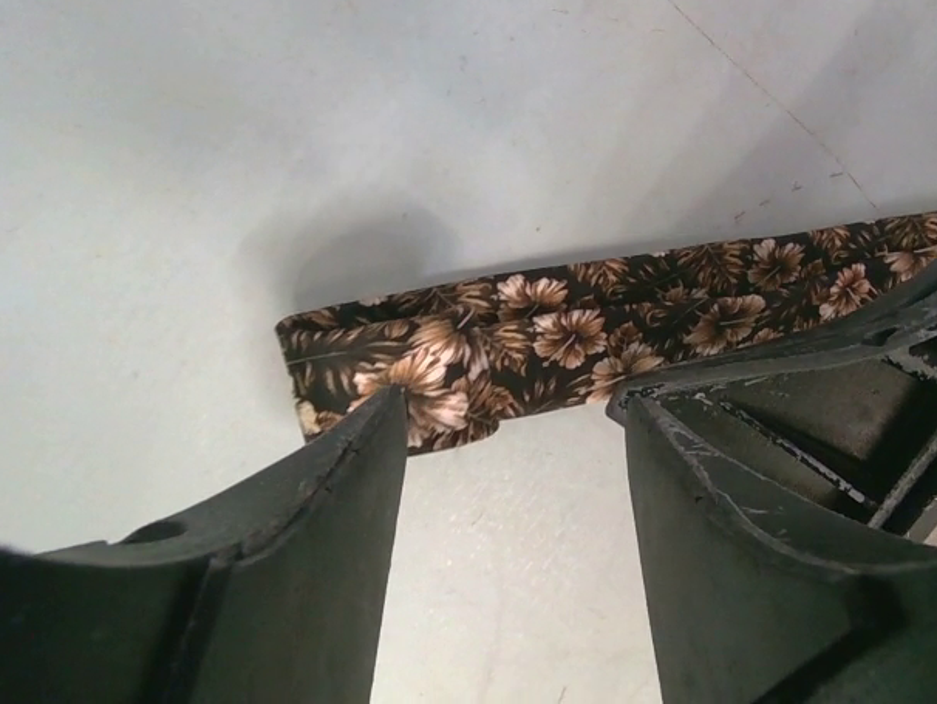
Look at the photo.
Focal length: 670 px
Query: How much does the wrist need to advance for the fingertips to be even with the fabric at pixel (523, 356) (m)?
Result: Depth-wise, along the approach, the fabric at pixel (523, 356) lies in front of the fingers by 0.054 m.
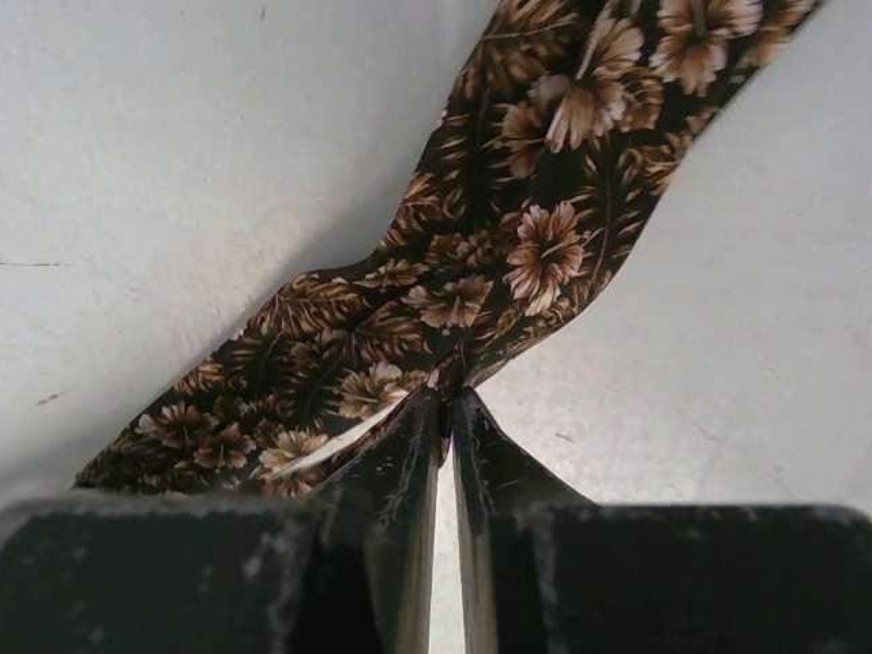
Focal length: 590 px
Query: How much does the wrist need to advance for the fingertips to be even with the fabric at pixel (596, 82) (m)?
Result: Depth-wise, along the approach, the fabric at pixel (596, 82) lies in front of the fingers by 0.052 m.
